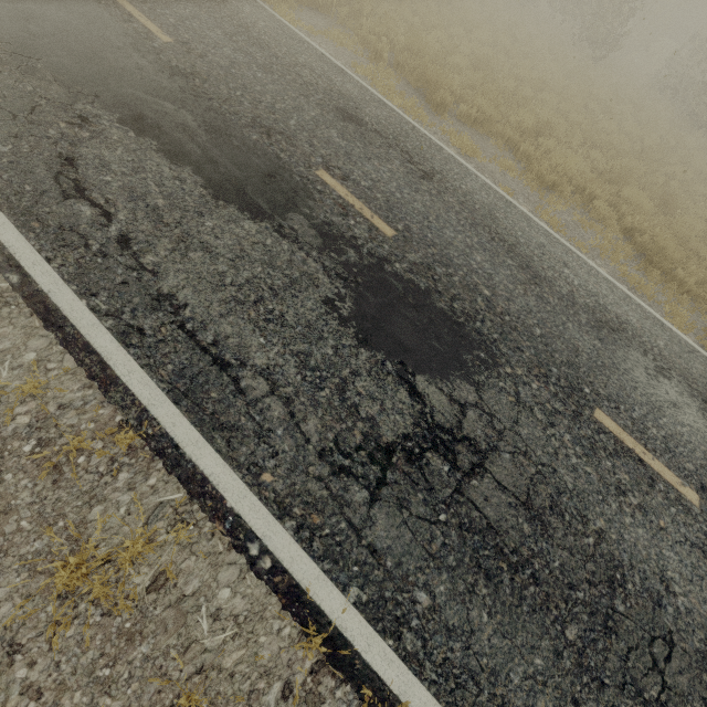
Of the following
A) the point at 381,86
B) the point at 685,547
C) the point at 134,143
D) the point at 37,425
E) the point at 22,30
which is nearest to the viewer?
the point at 37,425

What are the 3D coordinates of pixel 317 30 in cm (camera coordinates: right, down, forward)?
(-88, -793, 867)

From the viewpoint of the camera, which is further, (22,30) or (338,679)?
(22,30)

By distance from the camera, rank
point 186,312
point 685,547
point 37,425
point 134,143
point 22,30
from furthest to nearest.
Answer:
point 22,30, point 134,143, point 685,547, point 186,312, point 37,425

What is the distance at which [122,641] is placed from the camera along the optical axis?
7.47ft

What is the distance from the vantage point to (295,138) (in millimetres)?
5473

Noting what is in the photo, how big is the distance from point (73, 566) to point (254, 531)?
1.12m

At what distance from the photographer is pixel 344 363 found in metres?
3.65

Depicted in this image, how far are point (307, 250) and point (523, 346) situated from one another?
304cm

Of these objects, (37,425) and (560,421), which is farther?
(560,421)

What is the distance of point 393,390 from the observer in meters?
3.66

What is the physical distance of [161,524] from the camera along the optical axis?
2633mm

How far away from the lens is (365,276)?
14.4 feet

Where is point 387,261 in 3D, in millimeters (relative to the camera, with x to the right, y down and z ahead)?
(444, -1215, 4656)

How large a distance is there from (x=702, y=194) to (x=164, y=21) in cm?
1643

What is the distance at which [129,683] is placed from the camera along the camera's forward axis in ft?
7.20

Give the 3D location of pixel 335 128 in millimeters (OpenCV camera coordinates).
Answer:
(-313, -3858, 6066)

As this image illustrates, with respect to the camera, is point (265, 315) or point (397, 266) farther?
point (397, 266)

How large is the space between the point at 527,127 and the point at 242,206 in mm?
8470

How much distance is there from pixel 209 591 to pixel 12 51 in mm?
6754

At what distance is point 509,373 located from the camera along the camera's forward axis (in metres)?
4.30

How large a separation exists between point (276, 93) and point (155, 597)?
7.10 meters

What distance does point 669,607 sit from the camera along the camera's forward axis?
3373 millimetres
